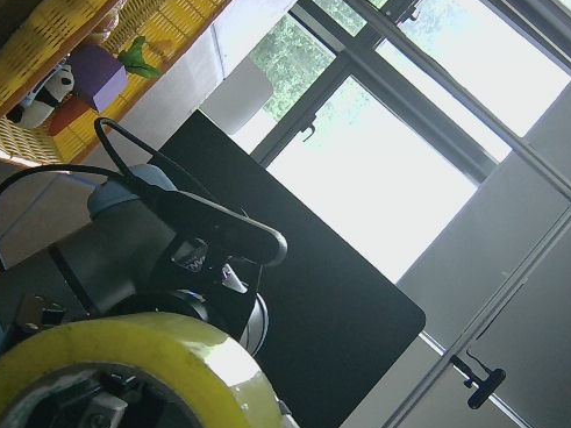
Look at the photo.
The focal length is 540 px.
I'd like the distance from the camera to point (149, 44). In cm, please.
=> 82.2 cm
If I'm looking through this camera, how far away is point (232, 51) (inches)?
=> 51.3 in
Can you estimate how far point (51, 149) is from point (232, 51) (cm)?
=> 63.6 cm
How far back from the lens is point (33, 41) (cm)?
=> 57.1 cm
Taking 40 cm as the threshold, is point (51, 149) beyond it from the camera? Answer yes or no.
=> yes
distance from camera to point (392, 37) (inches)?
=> 55.7 in
